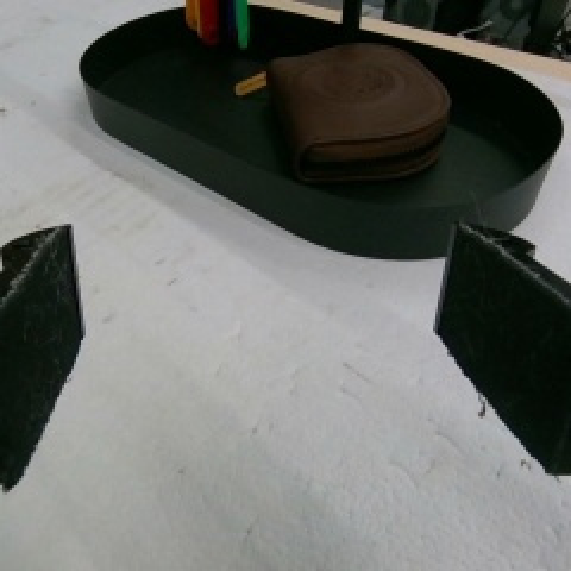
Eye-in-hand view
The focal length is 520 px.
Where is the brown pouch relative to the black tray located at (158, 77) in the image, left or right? Right.
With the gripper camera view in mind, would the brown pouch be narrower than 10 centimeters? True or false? True.
